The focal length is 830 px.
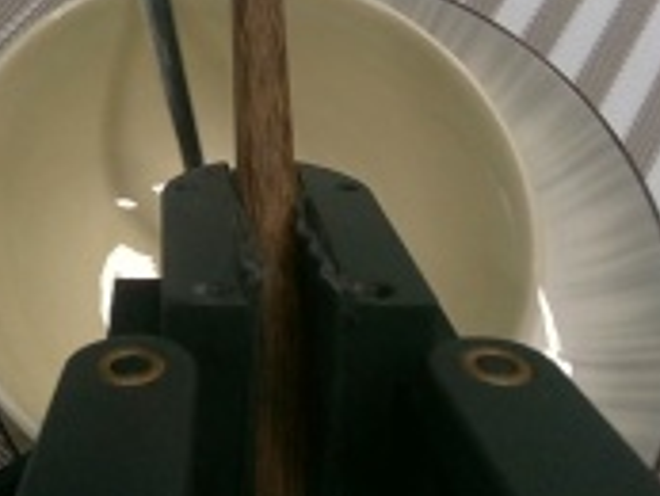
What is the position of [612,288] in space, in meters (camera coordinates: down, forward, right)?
(0.010, 0.239, 0.074)

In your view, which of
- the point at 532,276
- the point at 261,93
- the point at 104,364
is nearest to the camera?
the point at 104,364

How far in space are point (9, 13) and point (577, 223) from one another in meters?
0.185

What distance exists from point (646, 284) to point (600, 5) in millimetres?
122

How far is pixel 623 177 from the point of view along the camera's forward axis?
24.0cm

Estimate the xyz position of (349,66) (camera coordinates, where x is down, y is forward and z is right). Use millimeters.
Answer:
(-45, 204, 4)

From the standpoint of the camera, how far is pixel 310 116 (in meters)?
0.218

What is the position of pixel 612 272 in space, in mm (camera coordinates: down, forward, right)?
(6, 240, 74)

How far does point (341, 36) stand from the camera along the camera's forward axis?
20.0 centimetres

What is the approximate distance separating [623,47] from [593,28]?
12 mm

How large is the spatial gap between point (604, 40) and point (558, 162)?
0.075 metres

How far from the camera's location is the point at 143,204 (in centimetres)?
22.4

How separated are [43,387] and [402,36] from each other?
0.364 ft

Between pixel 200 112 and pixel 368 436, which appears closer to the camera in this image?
pixel 368 436

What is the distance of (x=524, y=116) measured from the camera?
25.5 centimetres

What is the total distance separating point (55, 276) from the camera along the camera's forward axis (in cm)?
19.8

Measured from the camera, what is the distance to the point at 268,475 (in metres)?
0.084

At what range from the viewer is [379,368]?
0.253ft

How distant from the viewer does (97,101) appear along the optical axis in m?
0.199

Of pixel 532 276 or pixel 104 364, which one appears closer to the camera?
pixel 104 364

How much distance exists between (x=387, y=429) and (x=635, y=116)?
9.44 inches

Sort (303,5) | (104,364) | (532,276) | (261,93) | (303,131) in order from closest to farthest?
(104,364) → (261,93) → (532,276) → (303,5) → (303,131)

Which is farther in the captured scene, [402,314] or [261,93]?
[261,93]
